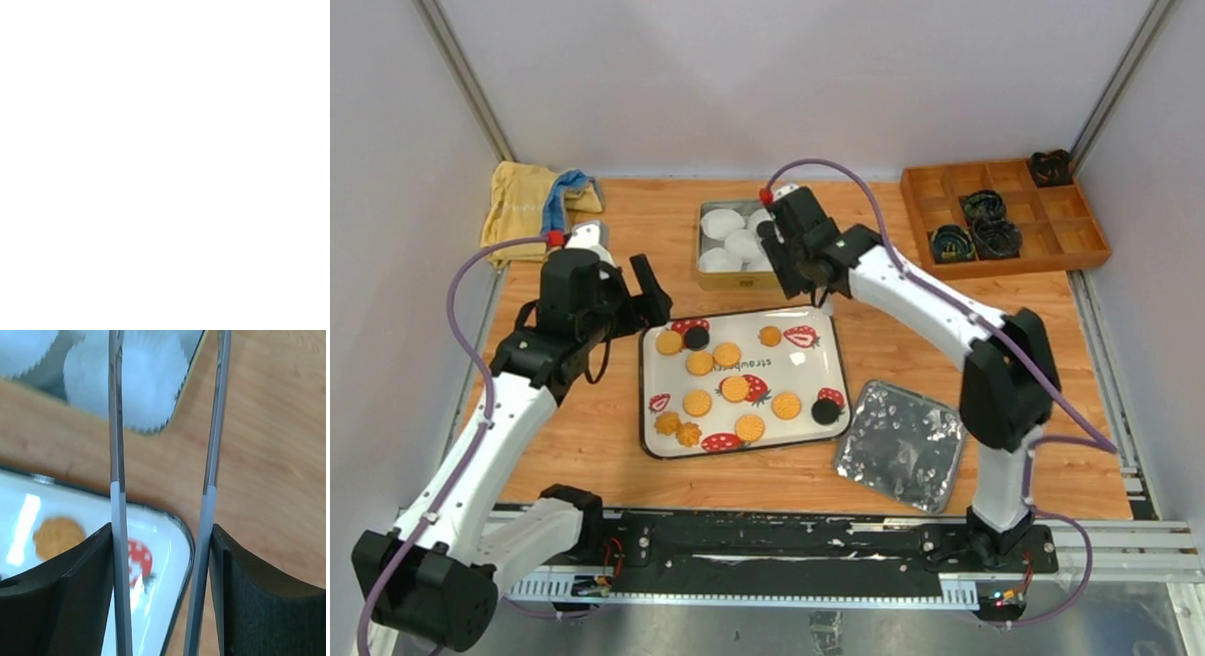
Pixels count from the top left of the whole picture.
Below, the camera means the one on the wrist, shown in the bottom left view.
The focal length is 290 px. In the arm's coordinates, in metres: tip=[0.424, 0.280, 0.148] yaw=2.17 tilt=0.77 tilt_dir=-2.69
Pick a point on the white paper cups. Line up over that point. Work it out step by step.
White paper cups: pixel (144, 371)
Where the gripper would land: (150, 499)
Error right in the image ≈ -0.005 m
Error up in the image ≈ 0.106 m
Image right, in the arm's axes = (cos(yaw), sin(yaw)) = (cos(2.17), sin(2.17)) = (-0.564, 0.826)
Image up, in the arm's axes = (-sin(yaw), cos(yaw)) = (-0.826, -0.564)
Move = error right · image right + error up · image up = -0.005 · (-0.564, 0.826) + 0.106 · (-0.826, -0.564) = (-0.085, -0.064) m
Goal = tip + move = (0.424, 0.280) + (-0.085, -0.064) = (0.339, 0.216) m
Distance to move = √((-0.085)² + (-0.064)²) = 0.106 m
Lined up before the move (within 0.02 m)? 0.106 ≥ 0.02, so no
